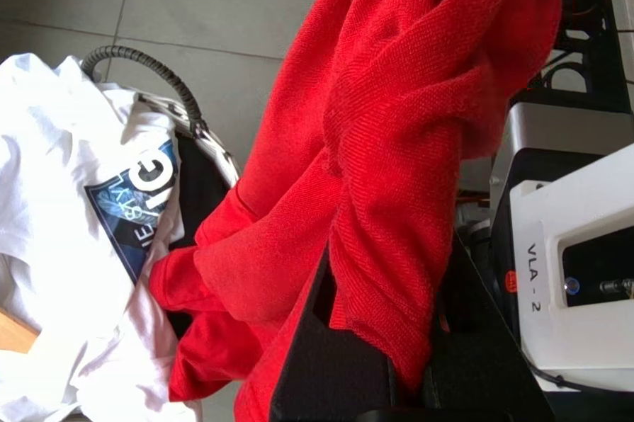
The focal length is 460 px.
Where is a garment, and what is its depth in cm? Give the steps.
Pixel: (73, 214)
Endpoints: (58, 67), (86, 415)
Apparent span = √((86 - 58)² + (415 - 67)²) = 349 px
Physical span ≈ 37.0 cm
Depth = focal length × physical span / apparent span = 460 × 37.0 / 349 = 48.8 cm
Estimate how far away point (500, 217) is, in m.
0.482
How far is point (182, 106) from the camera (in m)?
0.522
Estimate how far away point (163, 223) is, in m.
0.502
